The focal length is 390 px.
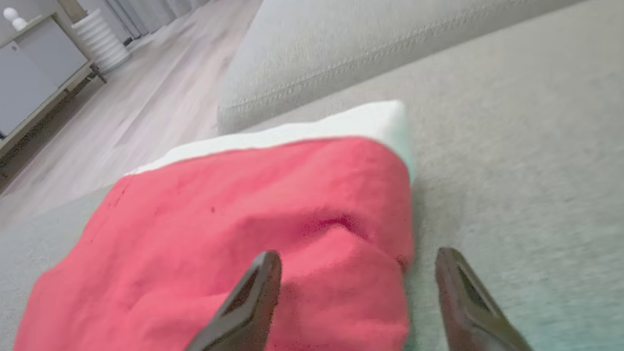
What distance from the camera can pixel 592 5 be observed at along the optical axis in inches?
9.41

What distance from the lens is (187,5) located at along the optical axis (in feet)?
11.56

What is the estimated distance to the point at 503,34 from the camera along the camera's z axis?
0.26 metres

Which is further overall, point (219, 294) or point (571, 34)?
point (571, 34)

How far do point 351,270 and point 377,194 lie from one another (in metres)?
0.03

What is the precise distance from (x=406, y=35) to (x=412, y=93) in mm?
209

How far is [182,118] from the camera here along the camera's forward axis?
162.1 cm

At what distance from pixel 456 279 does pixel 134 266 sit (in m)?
0.12

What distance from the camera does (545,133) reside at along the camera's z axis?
156mm

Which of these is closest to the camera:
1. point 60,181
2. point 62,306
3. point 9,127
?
point 62,306

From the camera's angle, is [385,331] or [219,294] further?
[219,294]

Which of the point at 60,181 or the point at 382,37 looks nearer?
the point at 382,37

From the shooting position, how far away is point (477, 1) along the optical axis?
397 mm

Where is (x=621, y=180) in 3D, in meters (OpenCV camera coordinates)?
(0.106, 0.001, 0.122)

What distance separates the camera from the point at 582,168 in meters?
0.13

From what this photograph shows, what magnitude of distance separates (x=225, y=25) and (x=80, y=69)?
0.96 meters

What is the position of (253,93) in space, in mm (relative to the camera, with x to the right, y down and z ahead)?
(-67, -95, 486)

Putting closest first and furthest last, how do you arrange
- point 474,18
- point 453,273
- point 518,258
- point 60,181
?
point 453,273 < point 518,258 < point 474,18 < point 60,181

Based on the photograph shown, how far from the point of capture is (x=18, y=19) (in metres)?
2.61

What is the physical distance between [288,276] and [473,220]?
0.07 meters

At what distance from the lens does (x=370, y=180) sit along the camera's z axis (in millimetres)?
124

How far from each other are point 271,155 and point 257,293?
72mm

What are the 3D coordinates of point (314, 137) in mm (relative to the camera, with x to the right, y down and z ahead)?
(1, -14, 151)
